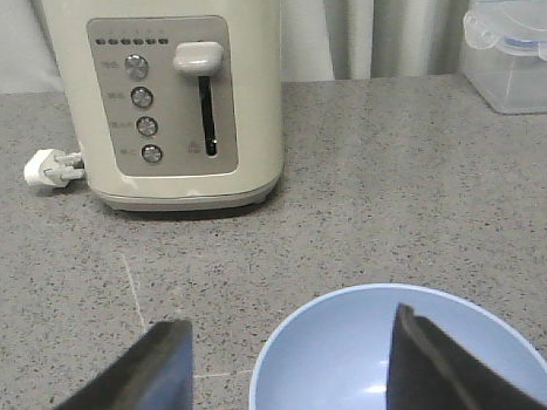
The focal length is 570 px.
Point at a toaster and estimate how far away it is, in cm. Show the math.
Pixel: (166, 53)
Edges: (66, 89), (280, 84)
Size in pixels = √((280 - 66)² + (89 - 84)²) = 214 px
Physical size ≈ 14.0 cm
Depth = focal length × physical size / size in pixels = 570 × 14.0 / 214 = 37.3 cm
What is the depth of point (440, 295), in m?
0.292
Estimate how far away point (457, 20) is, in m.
0.642
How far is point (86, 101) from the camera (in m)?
0.374
